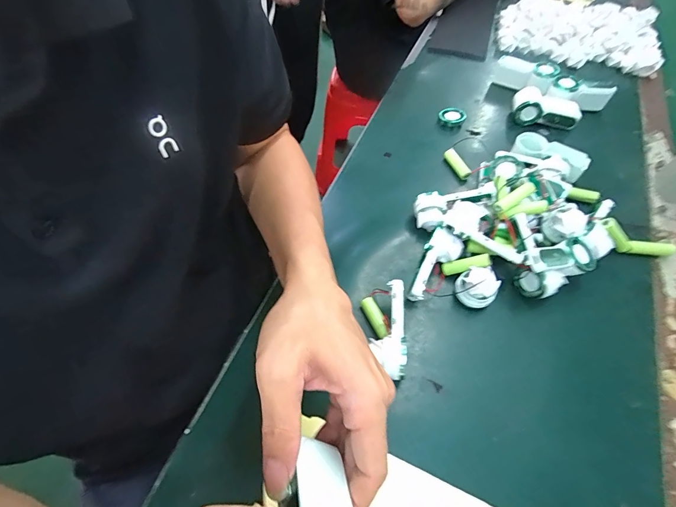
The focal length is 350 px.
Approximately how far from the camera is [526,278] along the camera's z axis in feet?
1.295

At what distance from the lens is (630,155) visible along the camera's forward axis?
1.862ft

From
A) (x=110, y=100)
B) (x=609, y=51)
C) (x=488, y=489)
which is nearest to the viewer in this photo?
(x=110, y=100)

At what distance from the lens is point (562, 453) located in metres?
0.323

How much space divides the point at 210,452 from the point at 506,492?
258 millimetres

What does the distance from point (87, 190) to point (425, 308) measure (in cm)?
32.3

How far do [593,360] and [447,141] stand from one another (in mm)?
366

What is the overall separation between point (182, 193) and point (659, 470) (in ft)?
1.540

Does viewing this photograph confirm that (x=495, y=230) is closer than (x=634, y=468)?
No

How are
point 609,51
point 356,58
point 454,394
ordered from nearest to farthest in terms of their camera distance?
1. point 454,394
2. point 609,51
3. point 356,58

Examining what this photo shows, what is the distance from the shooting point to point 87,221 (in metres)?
0.215

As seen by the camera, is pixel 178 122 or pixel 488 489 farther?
pixel 488 489

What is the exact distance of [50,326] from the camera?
9.17 inches

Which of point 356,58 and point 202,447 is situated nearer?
point 202,447

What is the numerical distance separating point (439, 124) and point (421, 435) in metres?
0.474

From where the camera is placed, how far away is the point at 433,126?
597 mm

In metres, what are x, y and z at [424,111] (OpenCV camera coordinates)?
(0.152, -0.248, 0.619)

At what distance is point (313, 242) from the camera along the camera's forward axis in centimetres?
28.5

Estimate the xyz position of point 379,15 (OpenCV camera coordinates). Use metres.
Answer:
(0.115, -0.655, 0.976)

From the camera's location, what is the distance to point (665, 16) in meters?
1.061

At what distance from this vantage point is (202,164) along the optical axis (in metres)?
0.276

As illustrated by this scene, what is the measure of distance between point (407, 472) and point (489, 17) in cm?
94.7

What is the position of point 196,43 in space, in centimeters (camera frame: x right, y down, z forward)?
(-9.1, -13.6, 23.0)
